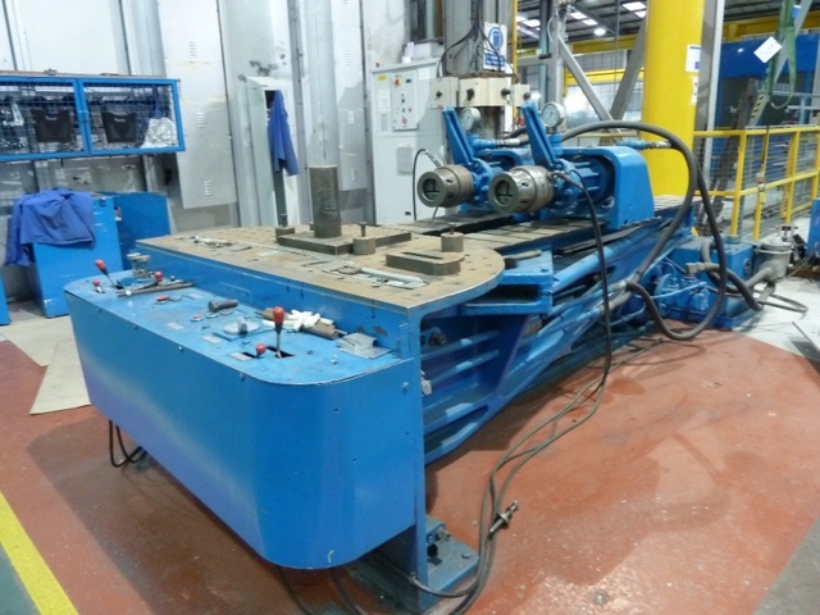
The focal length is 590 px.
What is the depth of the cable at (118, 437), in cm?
292.0
